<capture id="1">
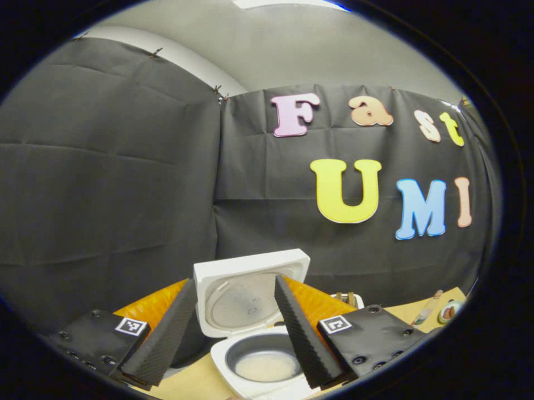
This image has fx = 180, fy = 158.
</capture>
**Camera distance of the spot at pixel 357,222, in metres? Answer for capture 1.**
The spot at pixel 357,222 sits about 0.750 meters away.

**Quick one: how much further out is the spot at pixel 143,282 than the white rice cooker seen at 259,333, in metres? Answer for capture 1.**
It's 0.173 meters farther away.

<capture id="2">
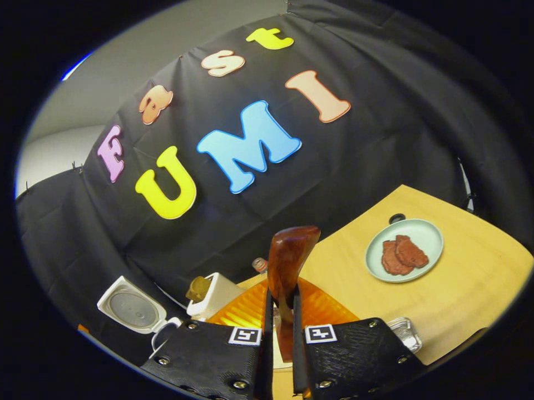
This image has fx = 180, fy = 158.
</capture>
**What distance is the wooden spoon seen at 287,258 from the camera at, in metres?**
Estimated at 0.087 meters.

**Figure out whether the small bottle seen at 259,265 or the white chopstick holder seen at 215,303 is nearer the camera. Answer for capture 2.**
The small bottle is nearer.

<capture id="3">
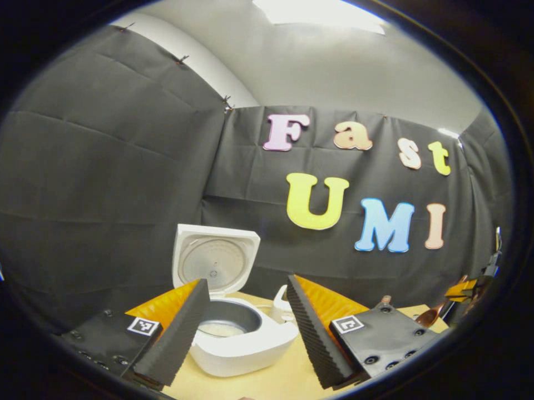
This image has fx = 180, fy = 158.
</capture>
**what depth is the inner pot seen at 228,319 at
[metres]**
Roughly 0.457 meters from the viewpoint.

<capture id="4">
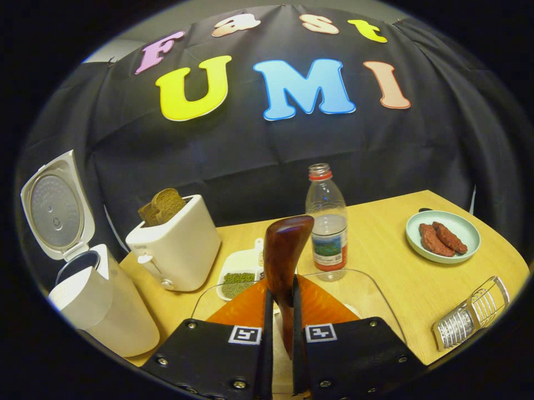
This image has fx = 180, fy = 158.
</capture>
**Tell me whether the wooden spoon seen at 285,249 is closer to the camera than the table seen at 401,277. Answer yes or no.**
Yes.

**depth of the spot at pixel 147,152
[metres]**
The depth is 0.626 meters.

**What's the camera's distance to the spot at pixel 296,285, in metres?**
Estimated at 0.113 meters.

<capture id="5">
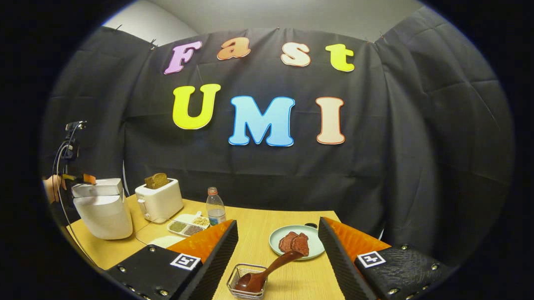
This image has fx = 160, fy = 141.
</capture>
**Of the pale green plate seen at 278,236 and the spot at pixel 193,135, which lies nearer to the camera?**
Should be the pale green plate seen at 278,236.

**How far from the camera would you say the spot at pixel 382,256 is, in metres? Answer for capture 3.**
It's roughly 0.793 meters from the lens.

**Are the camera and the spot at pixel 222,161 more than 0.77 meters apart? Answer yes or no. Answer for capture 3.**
Yes.

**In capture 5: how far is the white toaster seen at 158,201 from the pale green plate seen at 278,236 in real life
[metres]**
It's about 0.507 meters.

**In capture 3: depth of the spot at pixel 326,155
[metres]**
Depth: 1.020 meters.

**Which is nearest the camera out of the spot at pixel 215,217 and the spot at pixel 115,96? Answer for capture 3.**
The spot at pixel 115,96 is nearer the lens.

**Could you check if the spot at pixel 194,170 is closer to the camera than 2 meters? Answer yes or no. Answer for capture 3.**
Yes.

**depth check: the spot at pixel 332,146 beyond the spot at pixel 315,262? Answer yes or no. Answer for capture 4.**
Yes.

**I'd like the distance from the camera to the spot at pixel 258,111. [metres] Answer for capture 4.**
It's roughly 0.601 meters from the lens.

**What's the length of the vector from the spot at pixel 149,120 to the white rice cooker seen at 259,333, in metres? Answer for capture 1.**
0.991 meters or so.

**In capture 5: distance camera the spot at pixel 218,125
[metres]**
Looks like 0.920 meters.

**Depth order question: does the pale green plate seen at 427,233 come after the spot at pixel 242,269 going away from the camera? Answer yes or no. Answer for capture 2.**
No.

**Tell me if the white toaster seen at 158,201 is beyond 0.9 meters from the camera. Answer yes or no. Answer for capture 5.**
No.

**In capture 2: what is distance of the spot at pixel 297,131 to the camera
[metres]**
About 0.689 meters from the camera.

